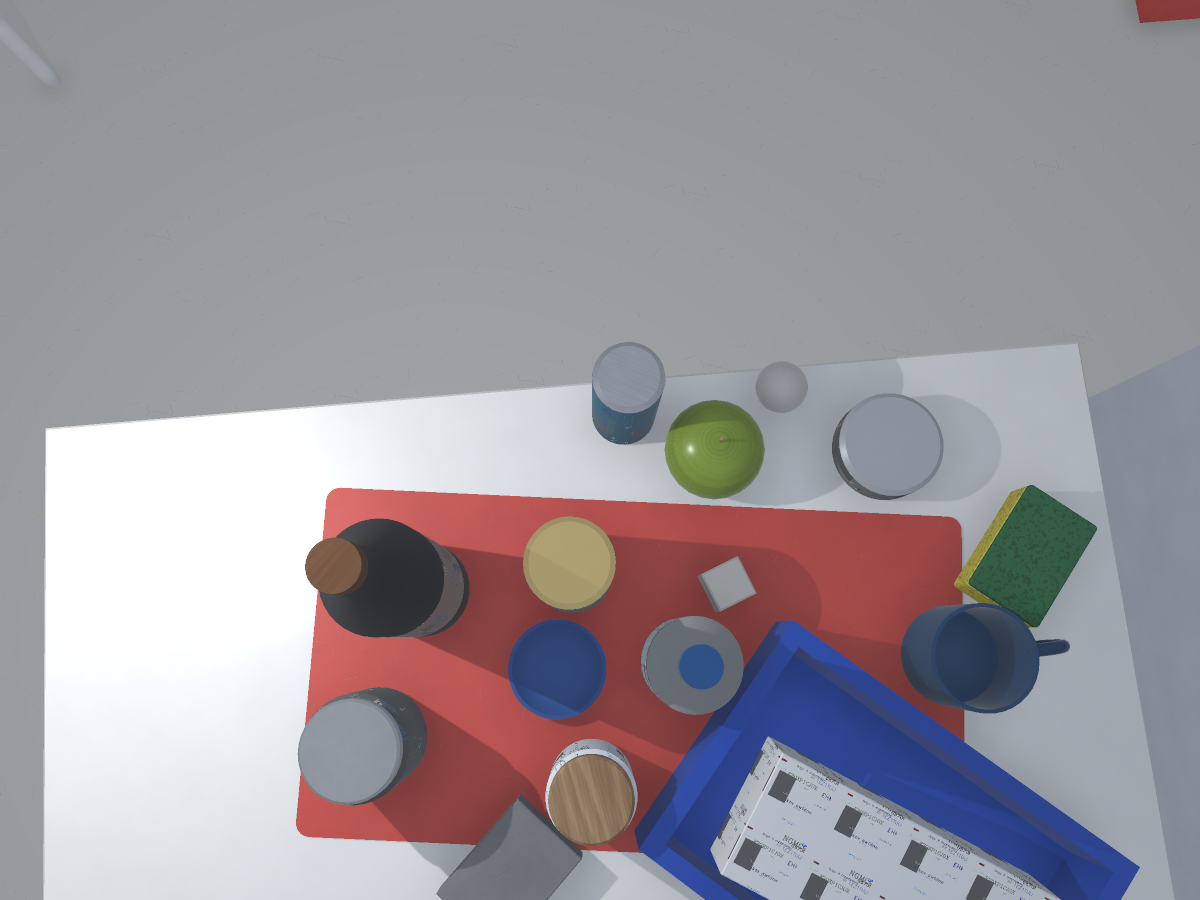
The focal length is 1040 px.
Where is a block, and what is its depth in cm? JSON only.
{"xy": [726, 584], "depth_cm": 81.9}
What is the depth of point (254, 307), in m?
1.857
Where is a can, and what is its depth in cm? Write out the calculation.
Pixel: (569, 564)
Edge pixels: (548, 604), (590, 522)
Size in pixels = √((590 − 548)² + (604 − 522)²) = 92 px
True size ≈ 6.5 cm
Distance from the camera = focal length × true size ÷ size in pixels = 1040 × 6.5 ÷ 92 = 73.5 cm
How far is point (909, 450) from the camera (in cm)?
83.7
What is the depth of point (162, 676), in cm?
83.6
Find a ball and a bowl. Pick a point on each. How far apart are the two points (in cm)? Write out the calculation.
Ball: pixel (781, 387), depth ≈ 83.9 cm
Bowl: pixel (557, 669), depth ≈ 83.4 cm
Offset across the image ≈ 29.1 cm
Depth offset = 83.9 − 83.4 = 0.5 cm
Total distance = √(offset across the image² + depth offset²) = √(29.1² + 0.5²) = 29.1 cm
